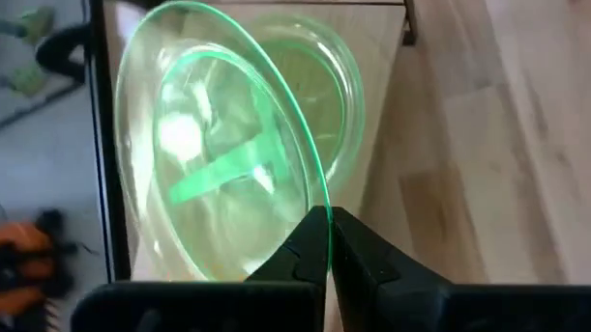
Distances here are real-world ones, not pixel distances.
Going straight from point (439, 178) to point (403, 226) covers 4.5 centimeters.
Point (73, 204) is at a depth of 42.3 centimeters.
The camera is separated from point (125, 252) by 37.3 centimeters.
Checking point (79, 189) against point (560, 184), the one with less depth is point (560, 184).
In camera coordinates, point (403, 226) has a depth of 23.7 centimeters.
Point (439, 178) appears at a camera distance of 22.8 centimeters.
